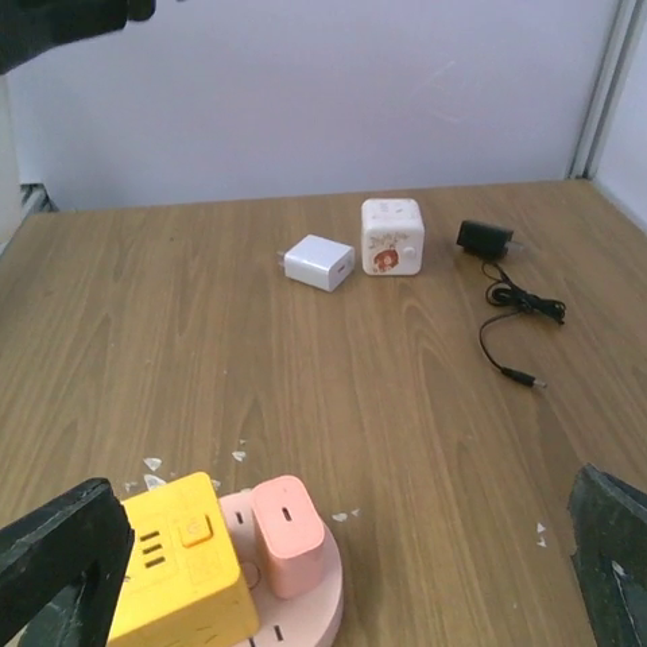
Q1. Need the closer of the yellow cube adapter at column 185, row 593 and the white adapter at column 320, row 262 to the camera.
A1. yellow cube adapter

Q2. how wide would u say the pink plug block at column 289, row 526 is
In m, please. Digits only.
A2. 0.032

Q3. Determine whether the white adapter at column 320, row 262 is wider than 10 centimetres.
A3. No.

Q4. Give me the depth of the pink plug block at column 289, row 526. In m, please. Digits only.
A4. 0.249

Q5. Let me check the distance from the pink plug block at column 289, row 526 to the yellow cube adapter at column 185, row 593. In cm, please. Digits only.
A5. 5.6

